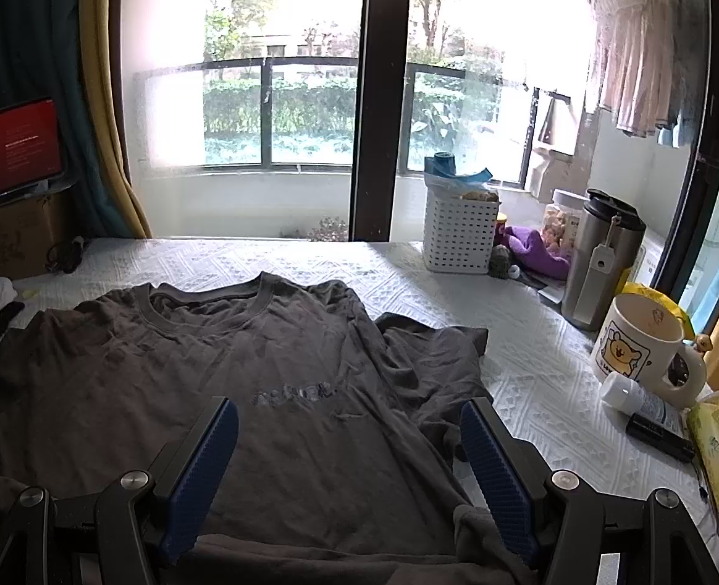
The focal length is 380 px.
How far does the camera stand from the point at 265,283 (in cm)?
47.8

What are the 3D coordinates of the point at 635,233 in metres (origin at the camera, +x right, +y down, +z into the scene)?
(0.319, -0.071, 0.353)

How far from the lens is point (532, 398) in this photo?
338mm

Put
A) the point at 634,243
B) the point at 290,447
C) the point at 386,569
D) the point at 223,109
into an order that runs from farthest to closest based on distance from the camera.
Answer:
the point at 223,109
the point at 634,243
the point at 290,447
the point at 386,569

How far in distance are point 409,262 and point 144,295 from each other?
38.7 centimetres

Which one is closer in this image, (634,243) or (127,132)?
(634,243)

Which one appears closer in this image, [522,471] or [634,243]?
[522,471]

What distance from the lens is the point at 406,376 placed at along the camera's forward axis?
0.34 m

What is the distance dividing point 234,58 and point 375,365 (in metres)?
0.58

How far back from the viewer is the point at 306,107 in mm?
627

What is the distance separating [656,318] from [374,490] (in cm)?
37.5

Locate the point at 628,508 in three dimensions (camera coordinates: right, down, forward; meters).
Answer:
(0.064, 0.050, 0.062)

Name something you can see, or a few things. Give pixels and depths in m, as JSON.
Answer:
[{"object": "white bedspread", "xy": [291, 264], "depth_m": 0.557}, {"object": "dark T-shirt", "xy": [242, 376], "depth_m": 0.346}]

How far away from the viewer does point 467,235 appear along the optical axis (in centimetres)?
52.5

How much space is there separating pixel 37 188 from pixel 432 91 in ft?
6.00

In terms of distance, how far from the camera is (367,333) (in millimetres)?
379

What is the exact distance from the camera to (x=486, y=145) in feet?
6.40

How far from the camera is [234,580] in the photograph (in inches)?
6.78
